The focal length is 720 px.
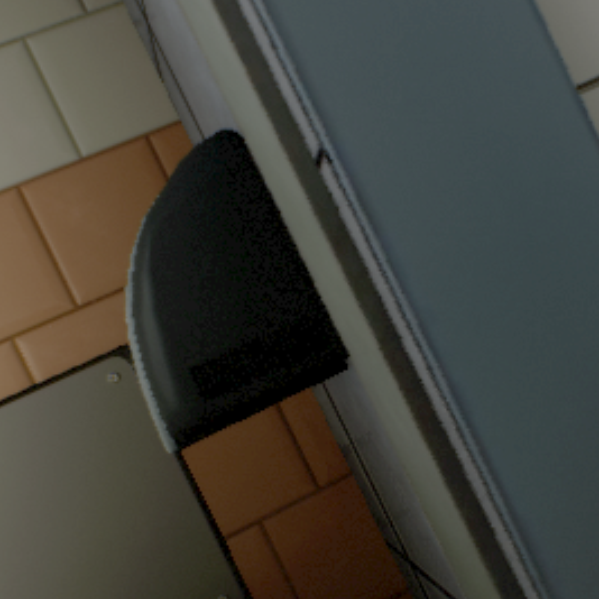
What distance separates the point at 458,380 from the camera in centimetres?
52

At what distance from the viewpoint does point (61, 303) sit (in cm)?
137

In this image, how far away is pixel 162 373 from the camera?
0.78 m

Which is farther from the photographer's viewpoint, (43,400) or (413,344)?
(43,400)

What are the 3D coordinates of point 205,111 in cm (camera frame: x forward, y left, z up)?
(107, 13, 26)

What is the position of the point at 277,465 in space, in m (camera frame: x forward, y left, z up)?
(1.35, 0.04, -0.32)

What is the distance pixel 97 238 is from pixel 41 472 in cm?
44

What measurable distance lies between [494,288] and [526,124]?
0.13 m

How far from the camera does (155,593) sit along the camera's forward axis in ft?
4.21

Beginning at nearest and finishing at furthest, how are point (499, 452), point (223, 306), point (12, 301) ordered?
point (499, 452)
point (223, 306)
point (12, 301)

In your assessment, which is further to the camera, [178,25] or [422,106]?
[178,25]

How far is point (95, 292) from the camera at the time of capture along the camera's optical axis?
1.38m

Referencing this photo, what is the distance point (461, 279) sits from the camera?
534 millimetres

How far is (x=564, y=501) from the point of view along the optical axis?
0.51 m

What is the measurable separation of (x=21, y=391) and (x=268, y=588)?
0.57 meters

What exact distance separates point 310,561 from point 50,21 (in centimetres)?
113

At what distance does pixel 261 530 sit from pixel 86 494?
12.6 inches

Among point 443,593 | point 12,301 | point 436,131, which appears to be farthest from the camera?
point 12,301

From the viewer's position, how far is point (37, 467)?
51.4 inches

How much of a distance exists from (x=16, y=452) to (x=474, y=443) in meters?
1.03

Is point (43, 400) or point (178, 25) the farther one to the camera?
point (43, 400)

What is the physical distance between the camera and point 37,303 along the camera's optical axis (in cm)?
137

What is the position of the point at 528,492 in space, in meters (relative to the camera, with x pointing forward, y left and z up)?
(0.51, -0.17, -0.15)
